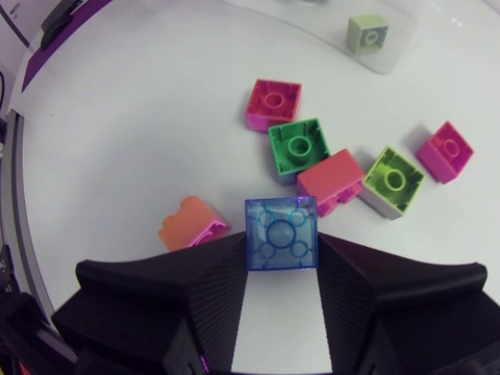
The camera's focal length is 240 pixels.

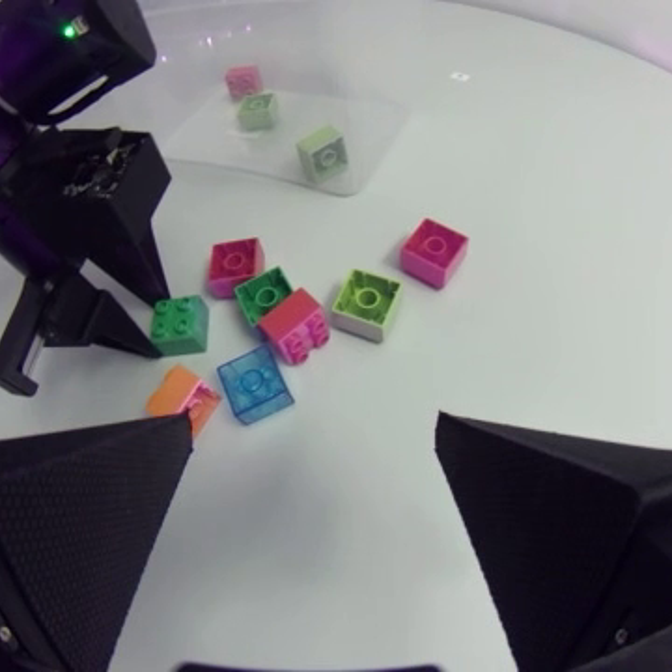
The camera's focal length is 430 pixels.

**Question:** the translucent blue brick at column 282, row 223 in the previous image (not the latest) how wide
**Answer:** approximately 1.2 in

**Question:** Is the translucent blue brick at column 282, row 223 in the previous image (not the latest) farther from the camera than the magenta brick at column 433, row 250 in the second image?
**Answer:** no

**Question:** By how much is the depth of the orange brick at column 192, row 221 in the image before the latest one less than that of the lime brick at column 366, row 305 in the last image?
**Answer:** 5.2 in

